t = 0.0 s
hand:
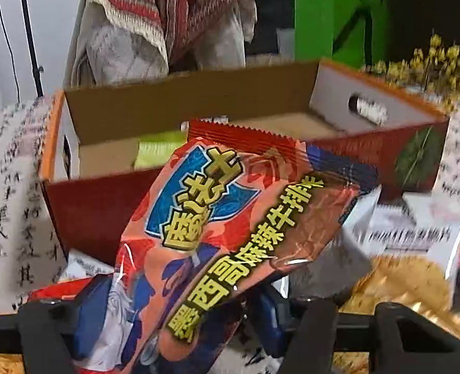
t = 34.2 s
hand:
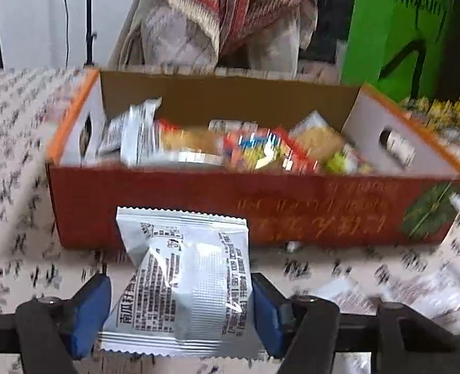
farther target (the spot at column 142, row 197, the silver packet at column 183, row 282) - The spot at column 142, row 197.
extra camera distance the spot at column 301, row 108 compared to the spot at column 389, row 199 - 0.197 meters.
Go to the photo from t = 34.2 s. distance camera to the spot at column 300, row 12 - 1.215 meters.
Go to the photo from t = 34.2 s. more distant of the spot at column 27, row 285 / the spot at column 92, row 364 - The spot at column 27, row 285.
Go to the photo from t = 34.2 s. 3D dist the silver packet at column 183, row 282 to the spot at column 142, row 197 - 0.113 meters.
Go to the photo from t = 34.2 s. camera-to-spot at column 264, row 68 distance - 1.289 meters.
